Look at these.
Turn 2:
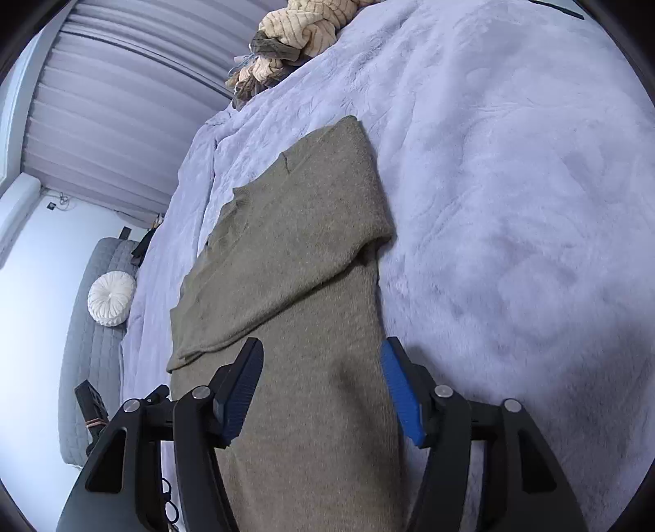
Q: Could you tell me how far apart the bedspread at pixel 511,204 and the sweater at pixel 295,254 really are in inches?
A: 7.0 inches
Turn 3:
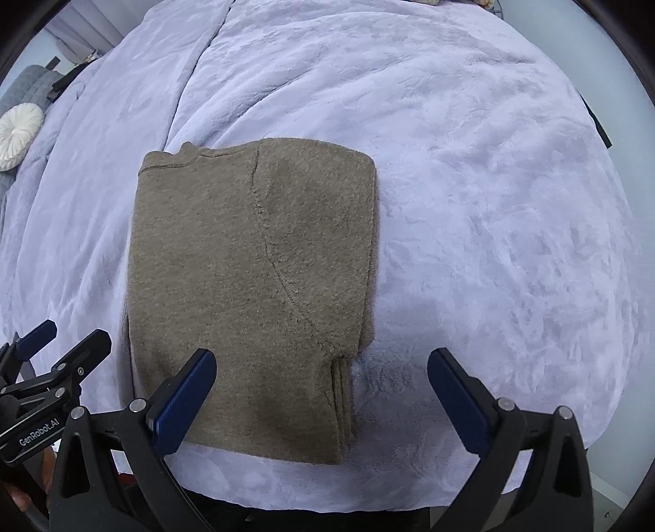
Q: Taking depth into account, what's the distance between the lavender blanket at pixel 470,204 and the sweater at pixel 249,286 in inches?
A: 7.5 inches
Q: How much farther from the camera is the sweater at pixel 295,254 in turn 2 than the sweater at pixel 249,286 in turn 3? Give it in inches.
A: 2.2 inches
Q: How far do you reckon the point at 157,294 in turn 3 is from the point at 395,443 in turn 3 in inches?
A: 9.0 inches
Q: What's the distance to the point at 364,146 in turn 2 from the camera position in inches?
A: 7.4 inches
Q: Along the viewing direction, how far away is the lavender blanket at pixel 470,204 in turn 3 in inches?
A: 7.2 inches
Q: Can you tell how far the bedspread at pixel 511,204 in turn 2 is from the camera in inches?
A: 3.9 inches
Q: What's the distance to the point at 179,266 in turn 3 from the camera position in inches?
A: 7.1 inches
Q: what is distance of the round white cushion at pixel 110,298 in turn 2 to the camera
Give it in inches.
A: 43.4 inches
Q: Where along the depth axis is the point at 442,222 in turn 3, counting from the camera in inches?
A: 7.4 inches
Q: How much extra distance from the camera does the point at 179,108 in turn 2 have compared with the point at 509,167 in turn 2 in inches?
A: 46.0 inches
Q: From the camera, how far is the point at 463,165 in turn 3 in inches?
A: 7.4 inches
